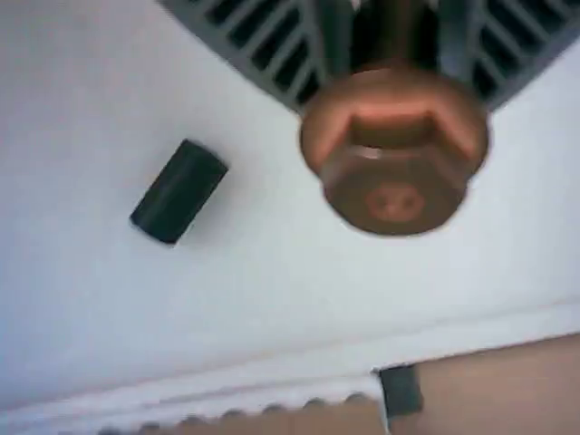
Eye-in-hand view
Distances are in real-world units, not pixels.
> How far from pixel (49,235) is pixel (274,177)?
17 centimeters.
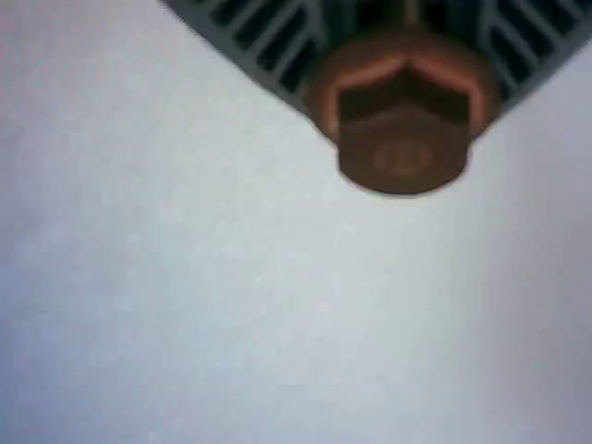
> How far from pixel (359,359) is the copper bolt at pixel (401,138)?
14 centimeters.
